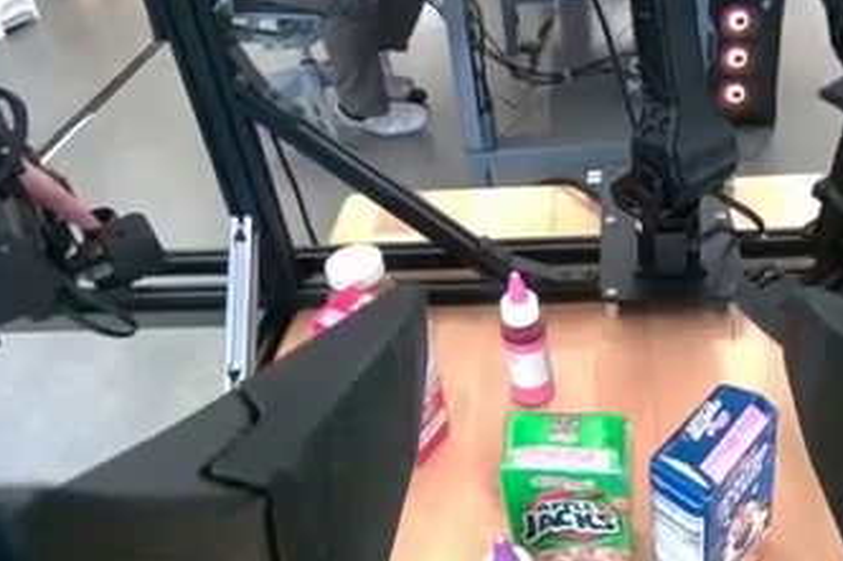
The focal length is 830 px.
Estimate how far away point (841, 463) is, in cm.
9.0
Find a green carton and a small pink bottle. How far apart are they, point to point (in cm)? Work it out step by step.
Green carton: pixel (567, 455), depth ≈ 45.7 cm
Small pink bottle: pixel (521, 305), depth ≈ 60.4 cm
Gap across the image ≈ 6.7 cm
Depth gap = 60.4 - 45.7 = 14.7 cm
Straight-line distance = √(gap across the image² + depth gap²) = √(6.7² + 14.7²) = 16.2 cm
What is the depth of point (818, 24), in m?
3.180
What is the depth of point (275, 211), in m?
0.729
